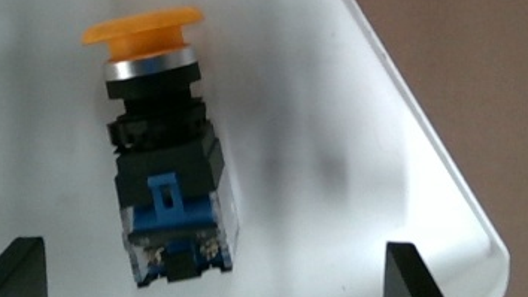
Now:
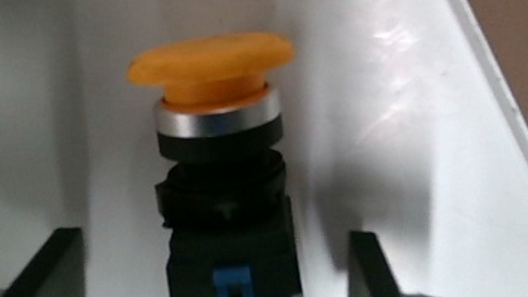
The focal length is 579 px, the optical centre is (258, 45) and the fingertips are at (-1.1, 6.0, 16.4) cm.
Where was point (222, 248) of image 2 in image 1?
[155, 161]
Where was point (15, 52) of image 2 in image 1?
[0, 28]
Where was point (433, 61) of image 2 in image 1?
[324, 26]
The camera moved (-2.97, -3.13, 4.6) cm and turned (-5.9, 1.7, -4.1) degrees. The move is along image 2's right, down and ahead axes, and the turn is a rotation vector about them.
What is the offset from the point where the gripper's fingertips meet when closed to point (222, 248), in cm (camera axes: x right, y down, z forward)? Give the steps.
Same point in image 1: (155, 161)
Lens distortion: small
Without the rotation = (155, 161) rotated by (5.9, -1.7, 4.1) degrees = (133, 92)
Parallax in y = 92 - 248 = -156 px
Pixels from centre = 92 - 45 = 47 px
Depth = (focal length * move down - pixels from centre * move ahead) / parallax = (579 * (-3.13) - 47 * 4.6) / (-156) = (-1812.27 - 216.2) / (-156) = -2028.47 / (-156) = 13.0 cm
Right of the camera = (x - centre x) * depth / focal length = (222 - 258) * 13.0 / 579 = -0.8 cm
Down from the camera = (y - centre y) * depth / focal length = (248 - 45) * 13.0 / 579 = 4.6 cm
Offset = (right, down, depth) - fingertips = (-0.8, 4.6, 13.0) - (-1.1, 6.0, 16.4) = (0.3, -1.4, -3.4) cm
If I closed now, would that point be between the fingertips? maybe
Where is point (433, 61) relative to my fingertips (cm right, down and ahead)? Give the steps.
Same point in image 1: (324, 26)
Lens distortion: small
Without the rotation = (324, 26) rotated by (5.9, -1.7, 4.1) degrees = (310, -30)
Parallax in x = 310 - 433 = -123 px
Pixels from centre = 310 - 258 = 52 px
Depth = (focal length * move right - pixels from centre * move ahead) / parallax = (579 * (-2.97) - 52 * 4.6) / (-123) = (-1719.63 - 239.2) / (-123) = -1958.83 / (-123) = 15.9 cm
Right of the camera = (x - centre x) * depth / focal length = (433 - 258) * 15.9 / 579 = 4.8 cm
Down from the camera = (y - centre y) * depth / focal length = (61 - 45) * 15.9 / 579 = 0.4 cm
Offset = (right, down, depth) - fingertips = (4.8, 0.4, 15.9) - (-1.1, 6.0, 16.4) = (5.9, -5.6, -0.5) cm
If I closed now, would that point be between the fingertips? no
